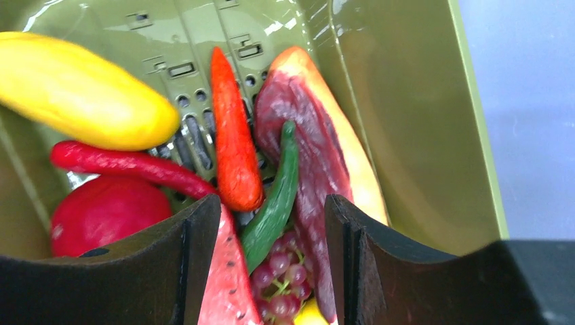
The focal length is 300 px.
### How close are the fingertips to the thick green vegetable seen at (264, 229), distance-wise, in millimeters? Format: JSON
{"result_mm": 87}

### How should I move, left or right, to get my gripper in line with the yellow fruit seen at (64, 87)? Format: JSON
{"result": "left"}

### The yellow fruit seen at (64, 87): how far in front of the fingers, along the direction the hand points, in millimeters? Format: JSON
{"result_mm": 71}

